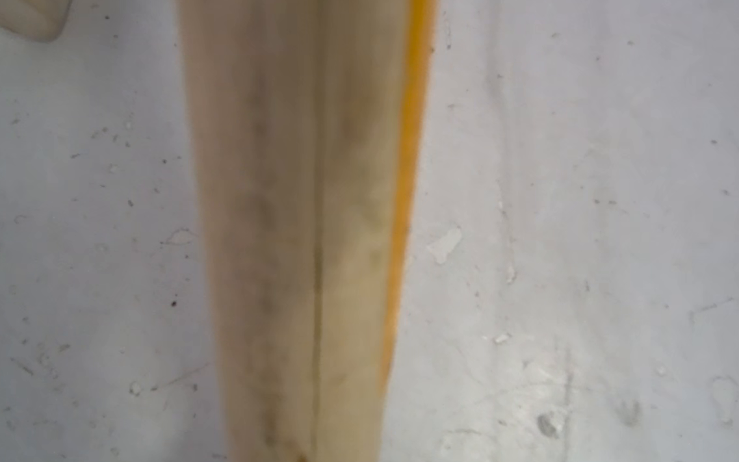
- Tell me if pixel [664, 64] is beyond 7 centimetres from the camera.
A: No B: Yes
- B
- How far from pixel [715, 10] is pixel [664, 64]? No need to be exact.
- 2 centimetres
- Tell me how far it is between pixel [34, 19] and pixel [56, 271].
A: 12 centimetres B: 6 centimetres
- B
- Report the depth value at pixel [631, 424].
A: 8 centimetres B: 11 centimetres
- B
- Which is the closer of the two, pixel [78, 125] or pixel [715, 10]?
A: pixel [78, 125] B: pixel [715, 10]
- A
- Depth reading at pixel [34, 19]?
A: 10 centimetres B: 21 centimetres
- A
- what depth is pixel [56, 271] at
A: 6 centimetres B: 10 centimetres
- B
